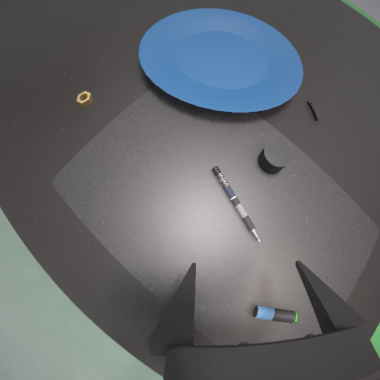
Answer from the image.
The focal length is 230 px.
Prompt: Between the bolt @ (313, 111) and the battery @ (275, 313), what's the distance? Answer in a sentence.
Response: A string stretched from the bolt @ (313, 111) to the battery @ (275, 313) would measure 0.272 metres.

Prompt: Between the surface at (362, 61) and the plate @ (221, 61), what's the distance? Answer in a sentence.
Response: A string stretched from the surface at (362, 61) to the plate @ (221, 61) would measure 0.349 metres.

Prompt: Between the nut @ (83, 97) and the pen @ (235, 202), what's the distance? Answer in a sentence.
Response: A string stretched from the nut @ (83, 97) to the pen @ (235, 202) would measure 0.249 metres.

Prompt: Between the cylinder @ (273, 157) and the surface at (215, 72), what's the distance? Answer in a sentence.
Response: A string stretched from the cylinder @ (273, 157) to the surface at (215, 72) would measure 0.155 metres.

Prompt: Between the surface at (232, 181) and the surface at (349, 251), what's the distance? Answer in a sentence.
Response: A string stretched from the surface at (232, 181) to the surface at (349, 251) would measure 0.180 metres.

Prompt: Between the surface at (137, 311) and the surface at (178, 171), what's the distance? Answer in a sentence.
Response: A string stretched from the surface at (137, 311) to the surface at (178, 171) would measure 0.161 metres.

